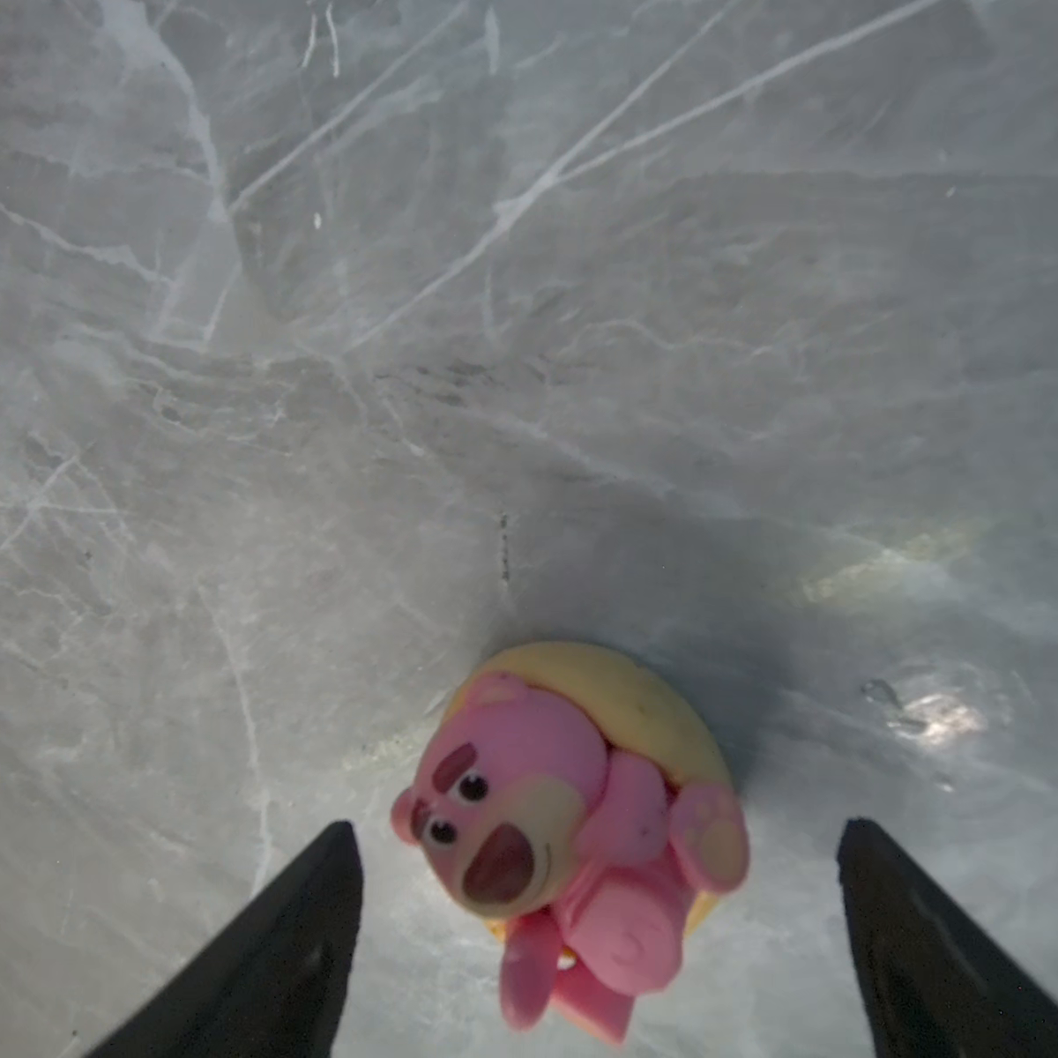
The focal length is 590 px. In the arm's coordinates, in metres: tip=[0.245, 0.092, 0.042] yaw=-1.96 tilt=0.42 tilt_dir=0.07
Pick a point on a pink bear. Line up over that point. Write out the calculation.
Pink bear: at (563, 843)
Where the gripper would land: (592, 849)
Gap right in the image ≈ -0.004 m
Gap up in the image ≈ 0.002 m
Image right, in the arm's axes = (cos(yaw), sin(yaw)) = (cos(-1.96), sin(-1.96)) = (-0.379, -0.925)
Image up, in the arm's axes = (-sin(yaw), cos(yaw)) = (0.925, -0.379)
Move = gap right × image right + gap up × image up = -0.004 × (-0.379, -0.925) + 0.002 × (0.925, -0.379) = (0.003, 0.003) m
Target = tip + move = (0.245, 0.092) + (0.003, 0.003) = (0.248, 0.095) m
Distance to move = √(0.003² + 0.003²) = 0.004 m
Lined up before the move (within 0.02 m)? 0.004 < 0.02, so yes
